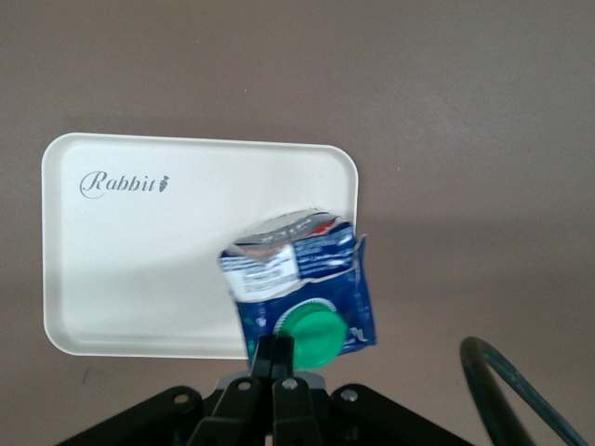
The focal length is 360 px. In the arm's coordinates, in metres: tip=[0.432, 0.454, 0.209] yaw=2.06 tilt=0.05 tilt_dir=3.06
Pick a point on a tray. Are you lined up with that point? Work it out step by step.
Tray: at (120, 269)
Spot straight below the gripper: (282, 268)
Error right in the picture ≈ -0.161 m
Error up in the picture ≈ 0.003 m
Picture right, in the arm's axes = (cos(yaw), sin(yaw)) = (cos(2.06), sin(2.06)) = (-0.470, 0.883)
Picture up, in the arm's axes = (-sin(yaw), cos(yaw)) = (-0.883, -0.470)
Move = error right × picture right + error up × picture up = -0.161 × (-0.470, 0.883) + 0.003 × (-0.883, -0.470) = (0.073, -0.144) m
Target = tip + move = (0.432, 0.454) + (0.073, -0.144) = (0.505, 0.310) m
Length of the move = √(0.073² + (-0.144)²) = 0.161 m
Lined up (within 0.02 m)? 0.161 ≥ 0.02, so no
